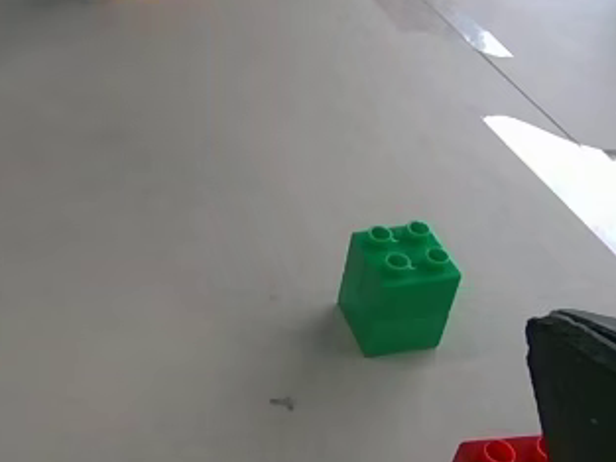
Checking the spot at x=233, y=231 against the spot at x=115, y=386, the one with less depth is the spot at x=115, y=386.
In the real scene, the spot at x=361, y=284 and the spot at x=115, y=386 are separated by 3.8 inches, point to point.
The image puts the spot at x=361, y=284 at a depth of 11.2 inches.
